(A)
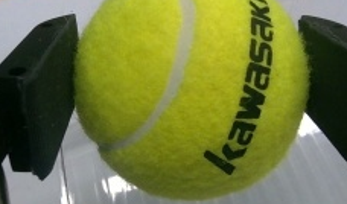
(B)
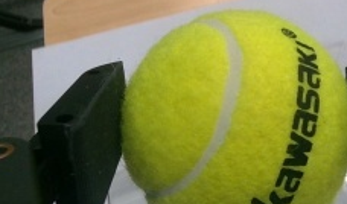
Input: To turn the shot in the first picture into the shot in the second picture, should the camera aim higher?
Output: Yes
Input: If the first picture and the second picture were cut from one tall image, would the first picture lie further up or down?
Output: Down
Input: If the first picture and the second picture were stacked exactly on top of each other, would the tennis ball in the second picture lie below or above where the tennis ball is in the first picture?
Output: Below
